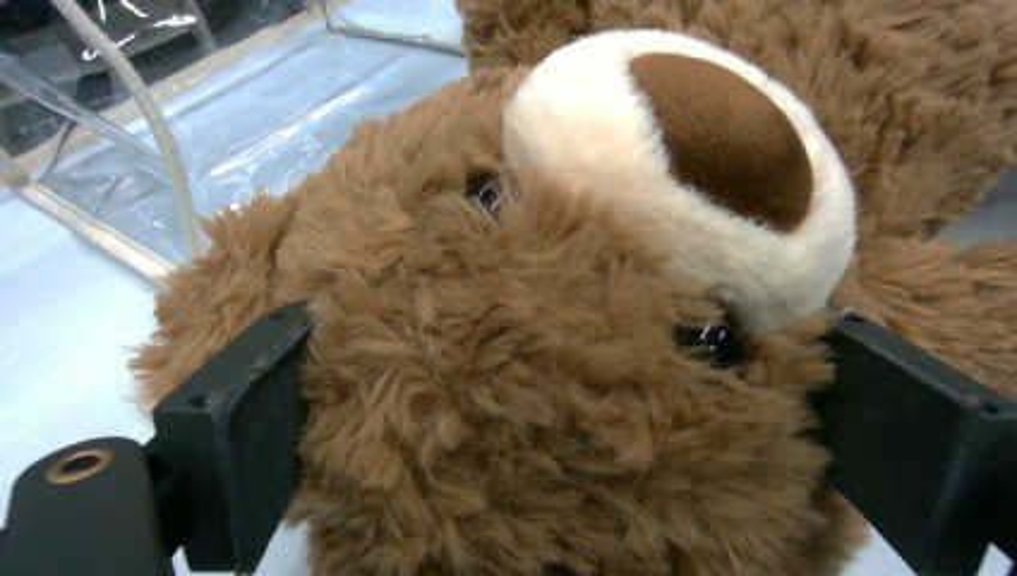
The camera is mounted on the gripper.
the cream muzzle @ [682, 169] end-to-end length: 0.056 m.
